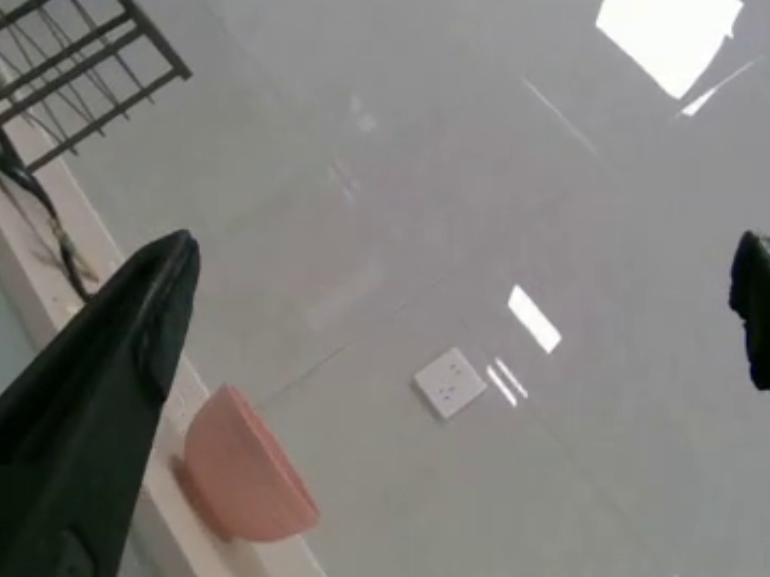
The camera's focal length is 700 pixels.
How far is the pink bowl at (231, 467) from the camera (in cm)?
58.8
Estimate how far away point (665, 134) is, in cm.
130.2
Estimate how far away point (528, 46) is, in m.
1.375
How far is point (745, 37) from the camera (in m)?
1.394
